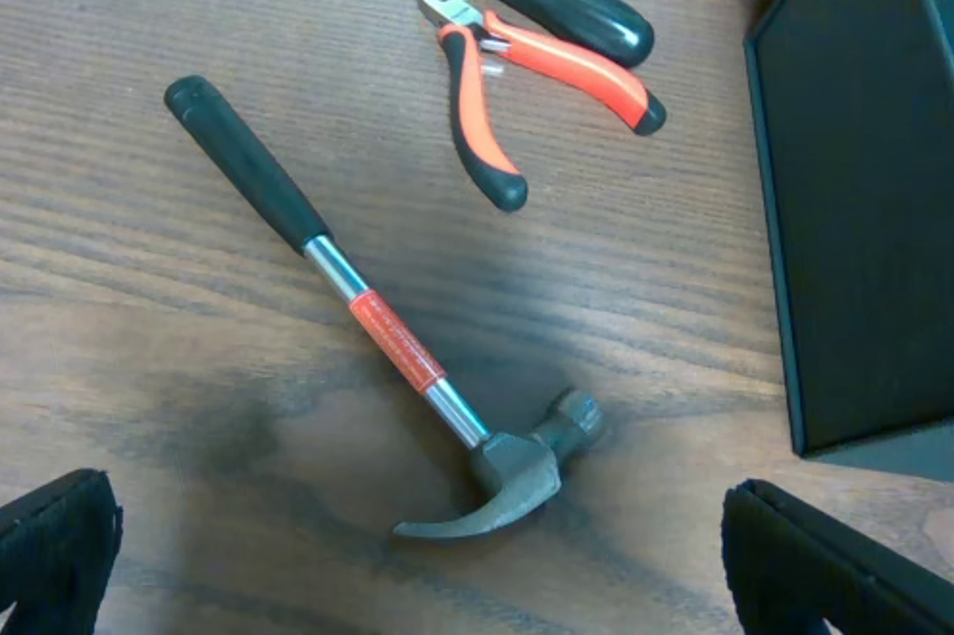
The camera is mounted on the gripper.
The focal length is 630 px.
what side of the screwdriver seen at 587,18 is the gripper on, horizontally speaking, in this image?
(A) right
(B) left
B
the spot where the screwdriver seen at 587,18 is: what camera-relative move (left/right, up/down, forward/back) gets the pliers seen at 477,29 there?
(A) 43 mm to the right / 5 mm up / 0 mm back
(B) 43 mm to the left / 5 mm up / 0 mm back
A
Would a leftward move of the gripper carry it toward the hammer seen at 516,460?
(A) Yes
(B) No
B
